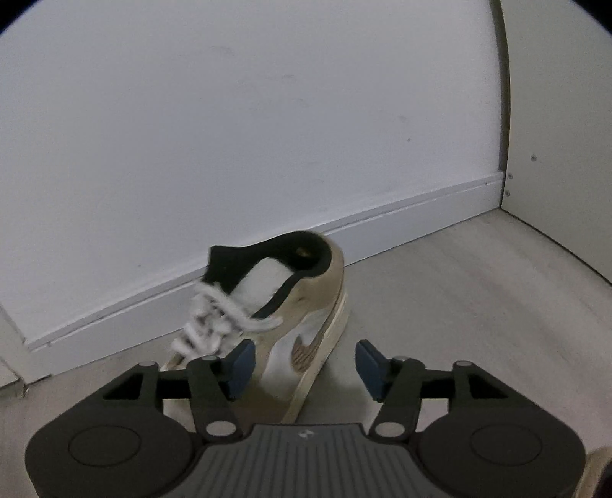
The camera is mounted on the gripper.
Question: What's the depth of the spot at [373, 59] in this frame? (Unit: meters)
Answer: 0.201

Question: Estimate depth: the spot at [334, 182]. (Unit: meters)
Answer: 0.259

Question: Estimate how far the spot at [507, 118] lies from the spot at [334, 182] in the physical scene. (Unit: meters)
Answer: 0.279

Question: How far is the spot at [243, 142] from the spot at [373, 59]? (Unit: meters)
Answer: 0.142

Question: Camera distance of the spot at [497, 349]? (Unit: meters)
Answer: 0.200

